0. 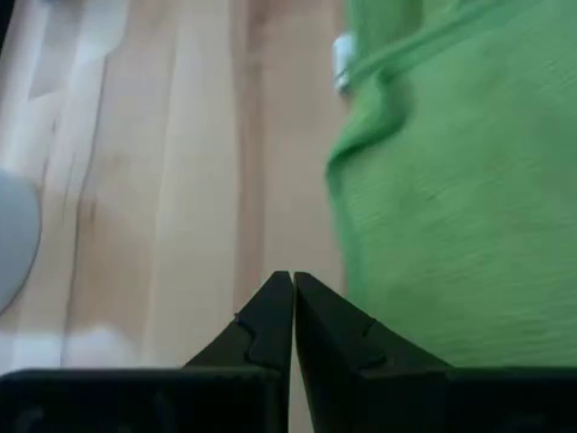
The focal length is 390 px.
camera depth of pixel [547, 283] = 11.1 cm
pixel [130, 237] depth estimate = 18.7 cm
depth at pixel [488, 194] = 12.5 cm
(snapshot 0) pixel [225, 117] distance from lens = 18.7 cm
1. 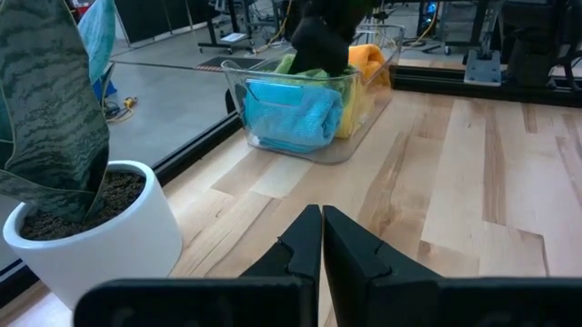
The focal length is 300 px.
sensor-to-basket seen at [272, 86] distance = 33.1 cm
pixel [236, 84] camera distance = 36.1 cm
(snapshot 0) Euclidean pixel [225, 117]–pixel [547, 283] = 14.2 cm
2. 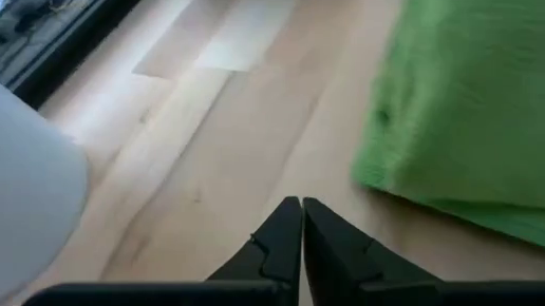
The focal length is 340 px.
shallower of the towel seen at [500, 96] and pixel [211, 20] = the towel seen at [500, 96]
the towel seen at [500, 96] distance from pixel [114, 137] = 18.2 cm
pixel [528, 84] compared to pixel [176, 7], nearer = pixel [528, 84]
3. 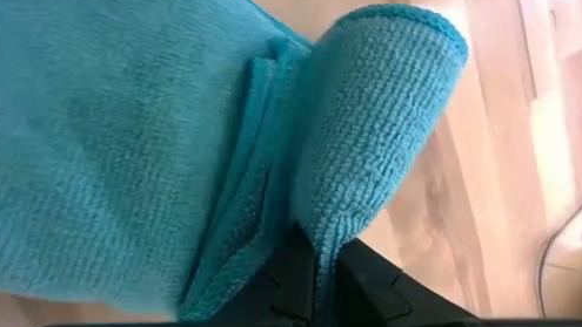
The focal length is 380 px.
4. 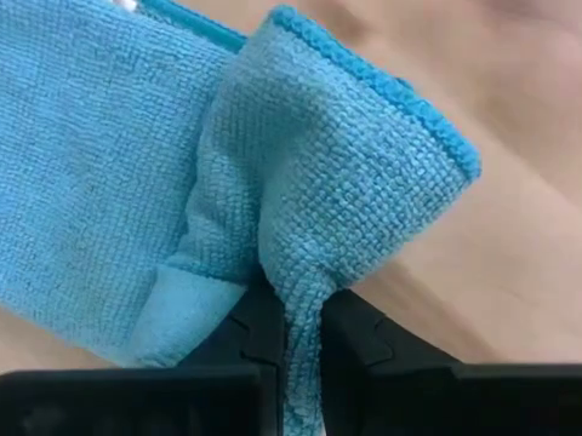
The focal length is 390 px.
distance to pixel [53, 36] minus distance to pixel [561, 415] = 7.2 cm
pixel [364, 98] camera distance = 8.5 cm
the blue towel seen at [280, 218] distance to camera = 8.9 cm
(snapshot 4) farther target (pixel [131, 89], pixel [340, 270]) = pixel [131, 89]
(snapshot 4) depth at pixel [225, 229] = 10.0 cm
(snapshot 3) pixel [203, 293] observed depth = 10.1 cm
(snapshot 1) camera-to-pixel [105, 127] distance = 18.2 cm
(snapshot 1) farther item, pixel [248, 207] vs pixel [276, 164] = pixel [276, 164]
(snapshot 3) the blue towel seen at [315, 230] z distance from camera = 8.8 cm
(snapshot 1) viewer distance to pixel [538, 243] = 23.3 cm
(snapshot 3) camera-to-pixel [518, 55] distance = 22.5 cm
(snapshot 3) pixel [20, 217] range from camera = 8.7 cm
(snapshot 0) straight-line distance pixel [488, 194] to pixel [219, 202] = 10.4 cm
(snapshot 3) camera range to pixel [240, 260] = 9.9 cm
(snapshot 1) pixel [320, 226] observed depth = 8.6 cm
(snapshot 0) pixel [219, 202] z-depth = 17.3 cm
